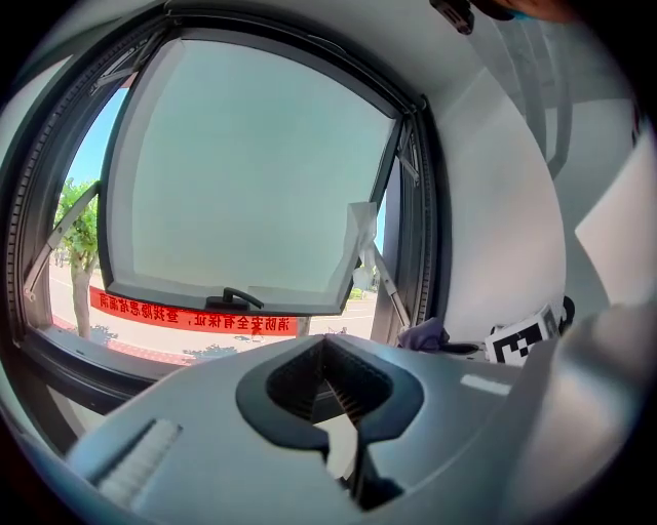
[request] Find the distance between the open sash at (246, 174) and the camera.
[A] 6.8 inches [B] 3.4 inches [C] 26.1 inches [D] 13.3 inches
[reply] D
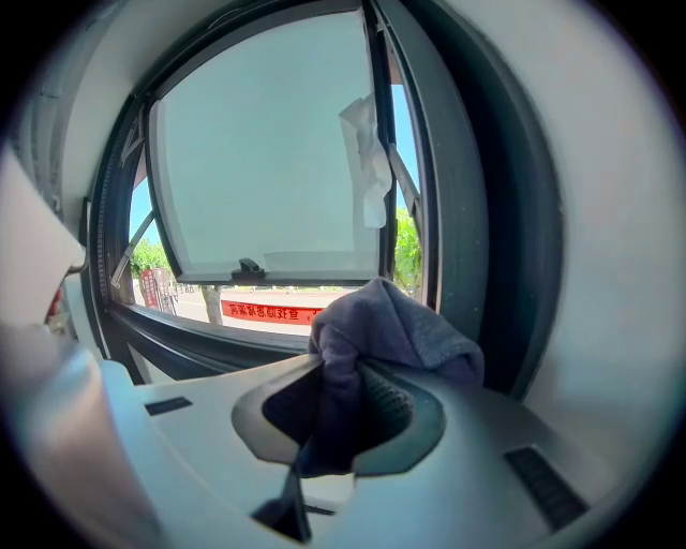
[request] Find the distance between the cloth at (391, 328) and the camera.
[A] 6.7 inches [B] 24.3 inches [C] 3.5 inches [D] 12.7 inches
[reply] C
